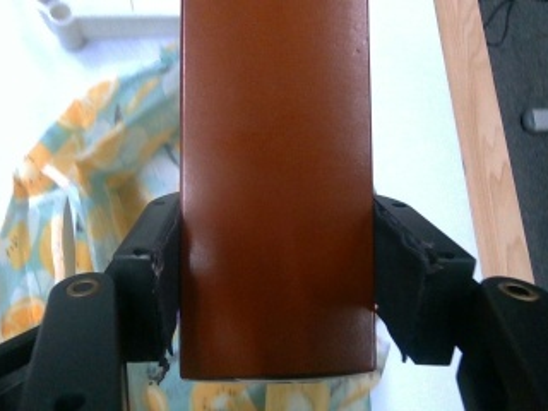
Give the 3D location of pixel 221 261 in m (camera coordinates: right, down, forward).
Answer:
(-0.012, 0.013, 0.087)

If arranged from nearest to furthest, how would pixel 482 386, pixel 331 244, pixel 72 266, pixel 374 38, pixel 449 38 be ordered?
pixel 482 386, pixel 331 244, pixel 72 266, pixel 374 38, pixel 449 38

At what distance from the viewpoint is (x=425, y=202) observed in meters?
0.35

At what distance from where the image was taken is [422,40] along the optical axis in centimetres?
36.8

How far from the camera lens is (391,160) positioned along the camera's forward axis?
34.5cm

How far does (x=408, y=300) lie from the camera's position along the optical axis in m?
0.08

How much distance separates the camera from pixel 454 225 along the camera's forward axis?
361 mm

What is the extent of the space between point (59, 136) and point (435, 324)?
0.25 meters

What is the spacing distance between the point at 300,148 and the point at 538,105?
1535mm

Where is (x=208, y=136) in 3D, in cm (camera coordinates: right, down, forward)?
(-1.6, -1.7, 8.9)

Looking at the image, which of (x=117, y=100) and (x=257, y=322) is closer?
(x=257, y=322)

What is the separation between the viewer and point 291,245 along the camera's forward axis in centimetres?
8.9

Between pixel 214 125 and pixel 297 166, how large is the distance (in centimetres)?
2.2

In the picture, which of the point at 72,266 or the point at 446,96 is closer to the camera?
the point at 72,266

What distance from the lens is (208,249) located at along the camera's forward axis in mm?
87

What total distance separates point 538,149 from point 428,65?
1.17 m

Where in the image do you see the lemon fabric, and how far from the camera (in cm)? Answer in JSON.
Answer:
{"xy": [81, 196], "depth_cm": 18.5}

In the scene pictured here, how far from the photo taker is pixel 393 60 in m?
0.35

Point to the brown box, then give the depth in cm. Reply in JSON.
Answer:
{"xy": [278, 172], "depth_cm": 9.0}
